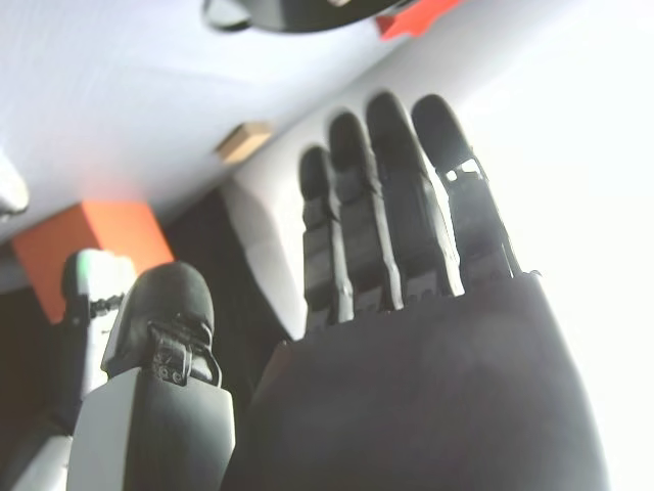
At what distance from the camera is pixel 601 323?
13.98 inches

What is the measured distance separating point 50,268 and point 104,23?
298 mm

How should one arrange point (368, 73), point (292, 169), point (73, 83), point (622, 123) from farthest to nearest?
point (292, 169) > point (368, 73) > point (622, 123) > point (73, 83)

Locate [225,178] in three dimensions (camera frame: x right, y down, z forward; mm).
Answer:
(-171, -114, 464)

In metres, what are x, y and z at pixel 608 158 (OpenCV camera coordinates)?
(0.223, -0.089, 0.287)

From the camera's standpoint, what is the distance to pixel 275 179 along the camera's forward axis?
430 mm

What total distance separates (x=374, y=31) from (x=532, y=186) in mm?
199

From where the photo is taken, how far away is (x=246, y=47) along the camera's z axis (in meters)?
0.213

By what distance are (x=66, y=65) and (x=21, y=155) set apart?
96 mm

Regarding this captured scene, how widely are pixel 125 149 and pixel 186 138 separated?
50 mm

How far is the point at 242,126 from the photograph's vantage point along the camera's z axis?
0.321 metres

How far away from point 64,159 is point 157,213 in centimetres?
24.6

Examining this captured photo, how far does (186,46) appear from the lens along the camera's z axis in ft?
0.623

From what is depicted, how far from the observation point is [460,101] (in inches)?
12.05

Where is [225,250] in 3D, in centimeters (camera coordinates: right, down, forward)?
(-22.0, -2.0, 59.6)

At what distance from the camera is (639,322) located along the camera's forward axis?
13.27 inches

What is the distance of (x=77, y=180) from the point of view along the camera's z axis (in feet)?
0.941

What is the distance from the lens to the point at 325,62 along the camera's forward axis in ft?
0.901

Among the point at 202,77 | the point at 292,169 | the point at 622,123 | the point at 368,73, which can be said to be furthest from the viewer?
the point at 292,169

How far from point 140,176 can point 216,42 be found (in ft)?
0.645

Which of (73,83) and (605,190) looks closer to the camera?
(73,83)

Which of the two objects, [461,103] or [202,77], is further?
[461,103]
